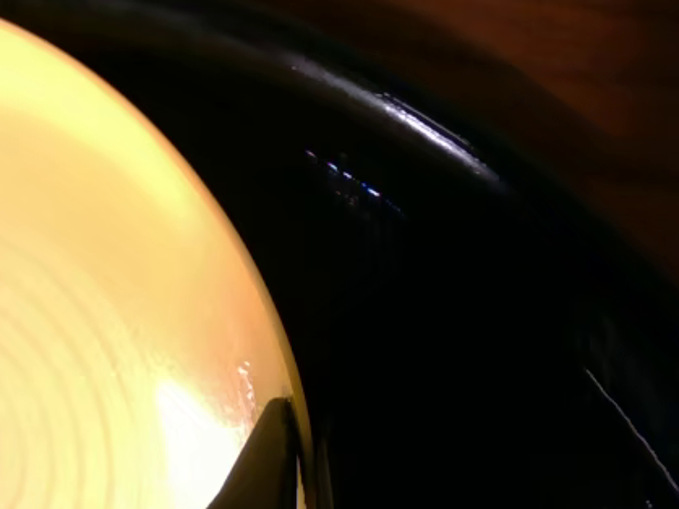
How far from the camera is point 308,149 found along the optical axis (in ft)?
0.340

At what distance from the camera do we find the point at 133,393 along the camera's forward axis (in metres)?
0.116

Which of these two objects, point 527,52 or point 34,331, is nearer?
point 527,52

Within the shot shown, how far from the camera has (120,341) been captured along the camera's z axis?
0.115 meters

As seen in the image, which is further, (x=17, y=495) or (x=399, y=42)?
(x=17, y=495)

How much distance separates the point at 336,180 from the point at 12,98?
0.250 feet

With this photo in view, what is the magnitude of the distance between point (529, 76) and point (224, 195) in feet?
0.204

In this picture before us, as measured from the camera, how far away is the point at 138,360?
11.5 centimetres

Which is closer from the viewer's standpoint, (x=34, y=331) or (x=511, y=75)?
(x=511, y=75)

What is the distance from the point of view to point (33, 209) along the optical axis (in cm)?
11.6

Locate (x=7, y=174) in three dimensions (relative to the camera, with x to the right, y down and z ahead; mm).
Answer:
(-77, -19, 116)

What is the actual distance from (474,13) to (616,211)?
0.044 metres

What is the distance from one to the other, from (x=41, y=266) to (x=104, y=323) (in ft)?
0.067

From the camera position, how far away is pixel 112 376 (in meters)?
0.116

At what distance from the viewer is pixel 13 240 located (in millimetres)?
117

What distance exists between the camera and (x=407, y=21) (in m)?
0.099

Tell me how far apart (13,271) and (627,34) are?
0.444 feet

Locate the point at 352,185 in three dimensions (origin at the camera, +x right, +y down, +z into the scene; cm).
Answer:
(0.2, -1.3, 10.2)

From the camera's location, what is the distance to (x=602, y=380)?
0.326ft

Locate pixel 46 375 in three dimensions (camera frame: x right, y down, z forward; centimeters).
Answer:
(-7.0, 2.9, 11.9)

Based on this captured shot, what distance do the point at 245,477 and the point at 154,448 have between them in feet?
0.195
